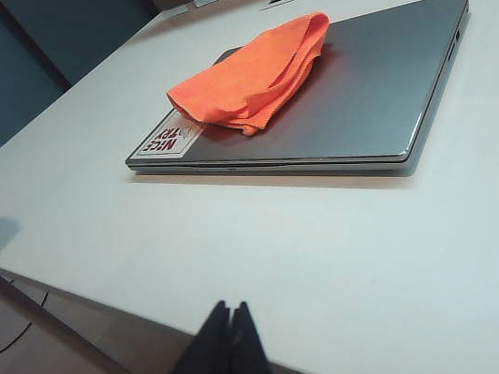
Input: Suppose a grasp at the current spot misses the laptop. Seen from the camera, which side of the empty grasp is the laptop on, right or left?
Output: right
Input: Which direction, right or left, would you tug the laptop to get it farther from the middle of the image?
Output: right
